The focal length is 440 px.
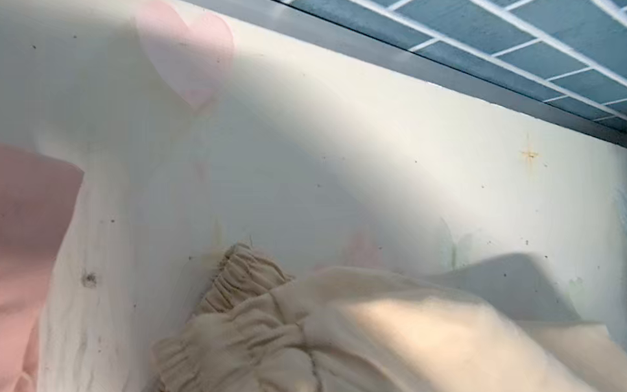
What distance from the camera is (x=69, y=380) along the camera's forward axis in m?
0.155

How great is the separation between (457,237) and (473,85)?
124 millimetres

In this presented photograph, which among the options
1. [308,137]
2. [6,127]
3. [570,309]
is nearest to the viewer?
[6,127]

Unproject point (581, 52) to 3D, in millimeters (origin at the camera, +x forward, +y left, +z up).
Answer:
(378, -202, 104)

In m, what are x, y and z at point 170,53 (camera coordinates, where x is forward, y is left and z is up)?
(0.200, 0.070, 0.064)

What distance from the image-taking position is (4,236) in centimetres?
11.1

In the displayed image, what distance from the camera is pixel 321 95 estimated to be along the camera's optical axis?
26.6 cm

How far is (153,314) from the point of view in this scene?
182mm

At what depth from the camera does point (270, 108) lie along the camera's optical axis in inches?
9.39

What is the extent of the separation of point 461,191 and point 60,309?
11.58 inches

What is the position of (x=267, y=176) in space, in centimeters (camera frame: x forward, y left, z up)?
(23.3, 2.6, 0.9)

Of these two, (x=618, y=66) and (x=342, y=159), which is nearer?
(x=342, y=159)

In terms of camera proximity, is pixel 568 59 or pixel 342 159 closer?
pixel 342 159

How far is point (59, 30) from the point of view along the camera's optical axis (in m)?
0.166

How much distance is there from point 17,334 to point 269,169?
143mm

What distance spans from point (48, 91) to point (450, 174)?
0.282m

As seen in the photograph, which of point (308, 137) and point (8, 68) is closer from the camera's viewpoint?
point (8, 68)

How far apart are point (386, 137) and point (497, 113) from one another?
151 mm

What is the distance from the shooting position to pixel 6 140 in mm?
149

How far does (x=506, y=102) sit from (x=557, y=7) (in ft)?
0.407

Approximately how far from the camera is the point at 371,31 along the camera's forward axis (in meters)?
0.319

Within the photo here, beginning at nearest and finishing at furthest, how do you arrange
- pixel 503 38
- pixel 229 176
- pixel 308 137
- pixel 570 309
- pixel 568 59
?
1. pixel 229 176
2. pixel 308 137
3. pixel 503 38
4. pixel 568 59
5. pixel 570 309

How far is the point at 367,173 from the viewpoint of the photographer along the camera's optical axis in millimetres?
288
